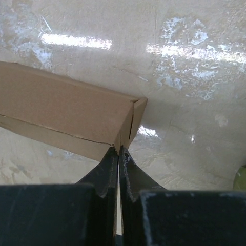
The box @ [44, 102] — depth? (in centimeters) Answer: 13.7 cm
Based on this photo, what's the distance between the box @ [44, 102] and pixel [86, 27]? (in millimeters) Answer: 139 mm
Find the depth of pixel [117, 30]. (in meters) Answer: 0.229 m
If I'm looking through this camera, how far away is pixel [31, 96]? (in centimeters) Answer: 14.1 cm
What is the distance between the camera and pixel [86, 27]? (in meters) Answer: 0.236 m
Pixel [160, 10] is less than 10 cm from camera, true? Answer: no
